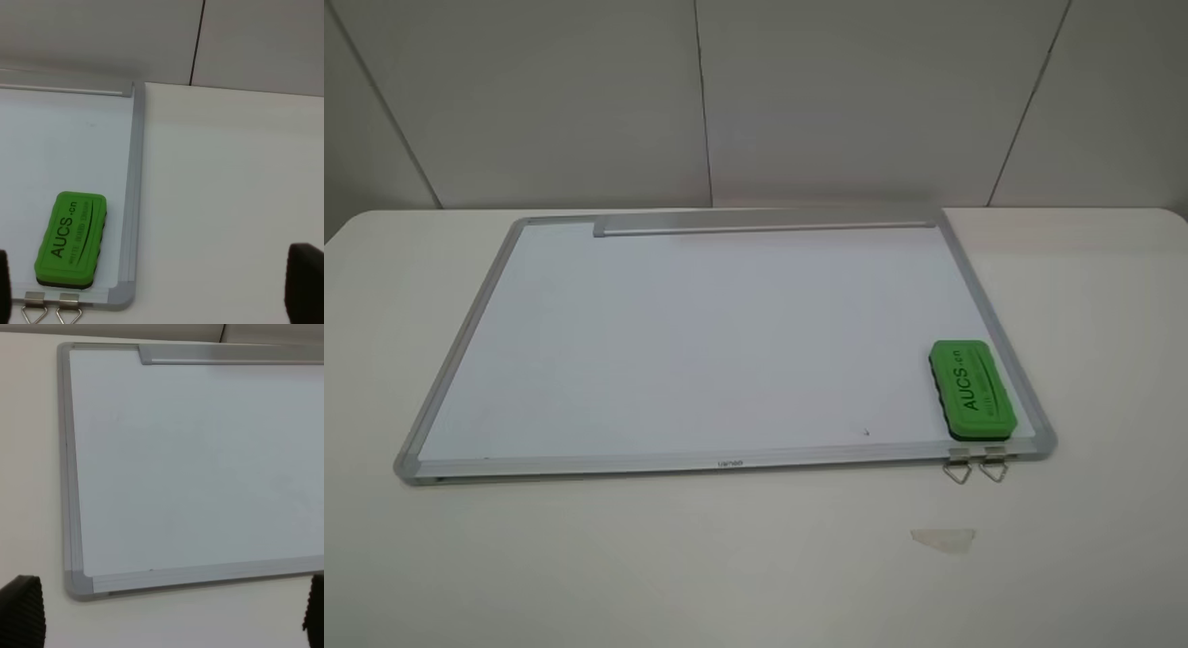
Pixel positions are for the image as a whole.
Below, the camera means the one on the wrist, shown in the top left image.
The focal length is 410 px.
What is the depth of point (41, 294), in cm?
39.9
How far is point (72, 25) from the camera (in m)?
0.639
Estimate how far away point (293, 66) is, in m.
0.667
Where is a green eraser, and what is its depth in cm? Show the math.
Pixel: (72, 237)
Edges: (44, 234), (100, 245)
Span in pixels = √((100 − 44)² + (245 − 234)²) = 57 px
True span ≈ 5.9 cm
Depth = focal length × true span / span in pixels = 410 × 5.9 / 57 = 42.4 cm
